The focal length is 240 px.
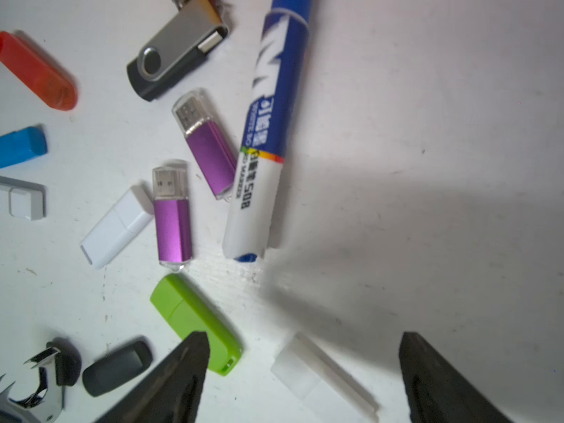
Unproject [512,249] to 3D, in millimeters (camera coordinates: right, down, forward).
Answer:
(90, 14, 86)

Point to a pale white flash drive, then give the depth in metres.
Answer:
[321,373], 0.115 metres

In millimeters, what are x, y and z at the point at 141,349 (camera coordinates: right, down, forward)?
(-83, 77, 147)

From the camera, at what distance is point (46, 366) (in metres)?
0.162

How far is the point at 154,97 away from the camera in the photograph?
0.416 feet

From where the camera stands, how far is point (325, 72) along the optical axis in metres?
0.101

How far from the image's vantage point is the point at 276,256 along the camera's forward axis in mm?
118

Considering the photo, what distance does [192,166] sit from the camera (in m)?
0.129

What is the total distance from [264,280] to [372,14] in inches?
4.73

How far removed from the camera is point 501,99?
0.083m

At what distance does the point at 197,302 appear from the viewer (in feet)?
0.430

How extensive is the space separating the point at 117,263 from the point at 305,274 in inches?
4.69

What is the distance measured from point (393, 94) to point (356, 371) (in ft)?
0.385

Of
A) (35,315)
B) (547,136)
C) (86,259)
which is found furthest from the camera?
(35,315)

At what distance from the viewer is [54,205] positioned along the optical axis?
167 mm

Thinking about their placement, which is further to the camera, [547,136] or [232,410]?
[232,410]

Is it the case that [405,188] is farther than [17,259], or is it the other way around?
[17,259]

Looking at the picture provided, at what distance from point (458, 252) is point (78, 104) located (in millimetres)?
218

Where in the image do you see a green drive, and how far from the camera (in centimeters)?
(192,315), 12.8 centimeters
